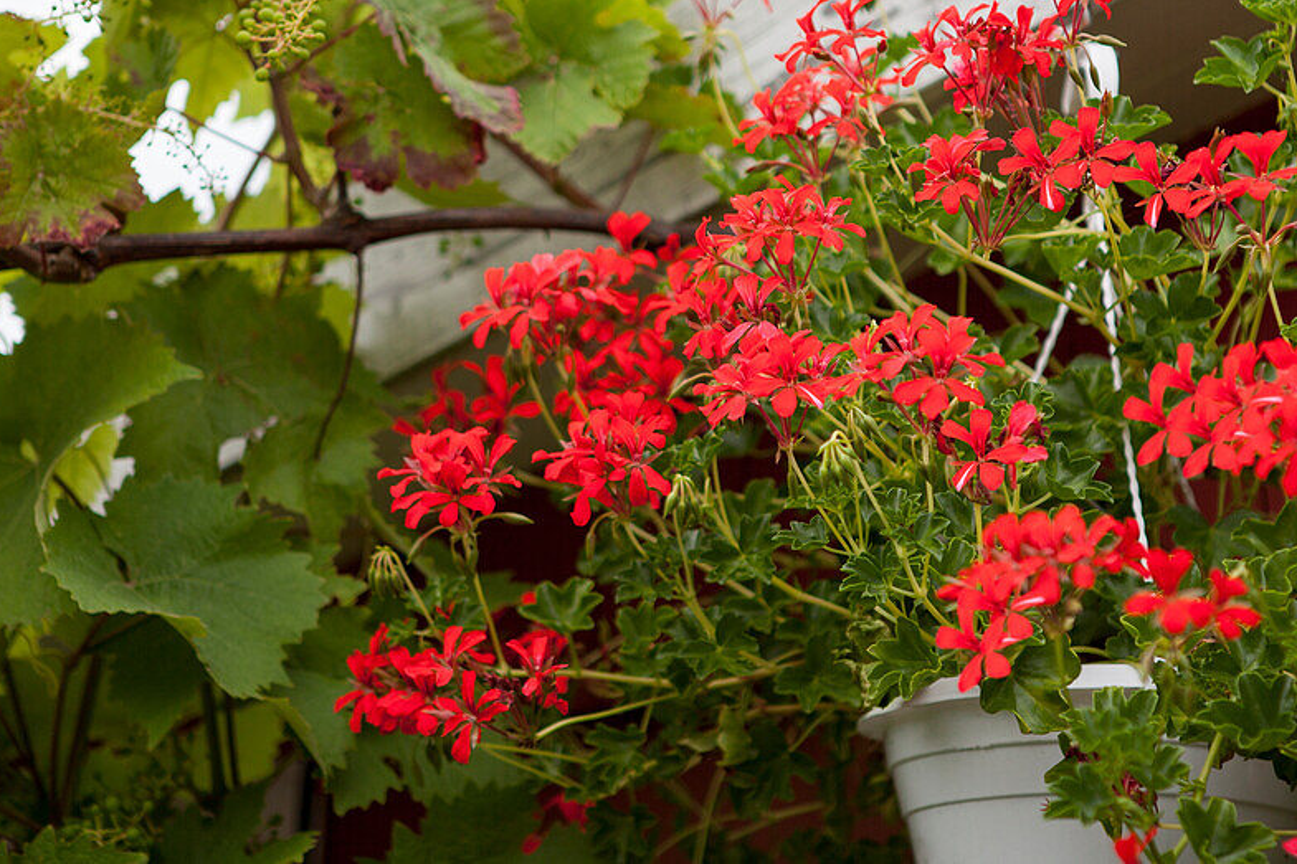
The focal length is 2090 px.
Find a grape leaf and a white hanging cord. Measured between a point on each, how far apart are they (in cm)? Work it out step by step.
Grape leaf: pixel (194, 574), depth: about 111.4 cm
White hanging cord: pixel (1073, 99), depth: about 109.9 cm
Difference across the image: about 53.0 cm
Depth difference = 111.4 - 109.9 = 1.5 cm
Total distance = sqrt(difference across the image^2 + depth difference^2) = sqrt(53.0^2 + 1.5^2) = 53.0 cm
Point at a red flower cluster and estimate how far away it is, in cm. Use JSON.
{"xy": [1271, 415], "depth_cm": 78.0}
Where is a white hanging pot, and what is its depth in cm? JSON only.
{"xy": [1008, 790], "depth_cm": 89.6}
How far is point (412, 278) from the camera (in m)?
1.361
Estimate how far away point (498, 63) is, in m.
1.219
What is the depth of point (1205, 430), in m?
0.803
